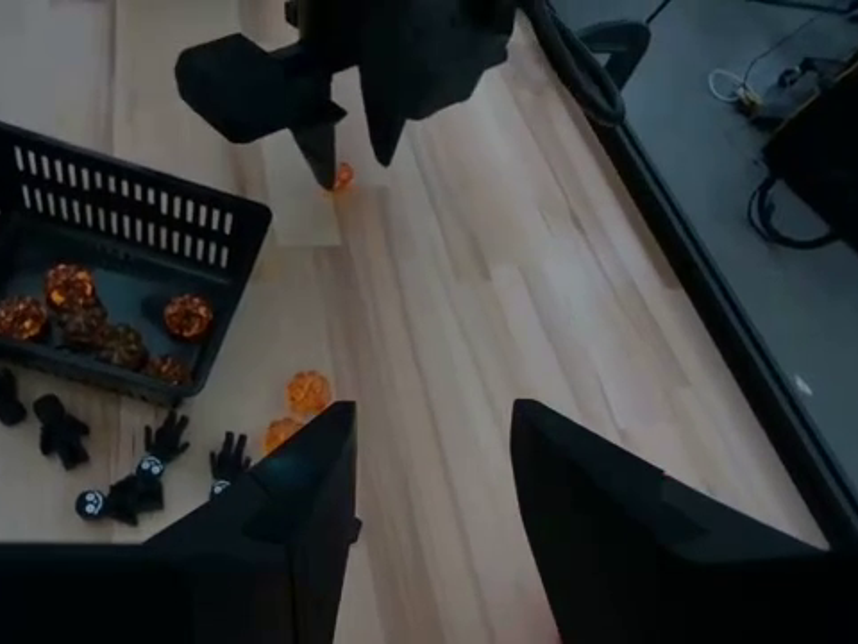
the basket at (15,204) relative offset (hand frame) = 20.5 cm to the left; 0.8 cm up; 21.5 cm forward
